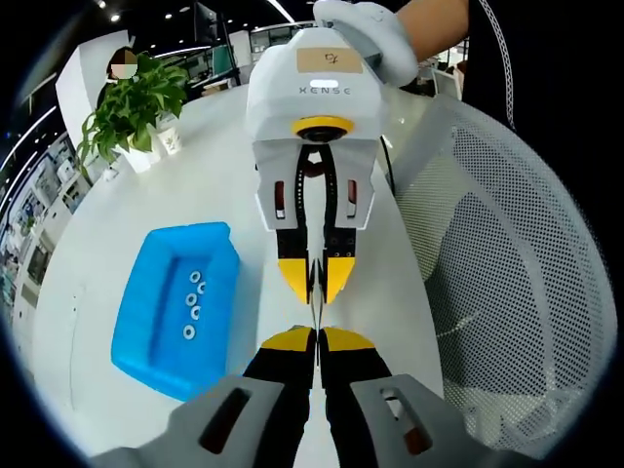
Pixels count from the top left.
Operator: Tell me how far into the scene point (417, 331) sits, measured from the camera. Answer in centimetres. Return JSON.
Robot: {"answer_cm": 16.0}
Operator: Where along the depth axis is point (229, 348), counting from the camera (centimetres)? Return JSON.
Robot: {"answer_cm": 16.0}
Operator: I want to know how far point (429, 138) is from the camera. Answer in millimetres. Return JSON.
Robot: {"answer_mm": 231}
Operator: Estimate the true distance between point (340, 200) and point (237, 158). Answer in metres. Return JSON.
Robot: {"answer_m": 0.323}
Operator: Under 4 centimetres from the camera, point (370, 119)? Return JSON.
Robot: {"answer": false}
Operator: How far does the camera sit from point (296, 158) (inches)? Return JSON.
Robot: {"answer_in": 5.1}
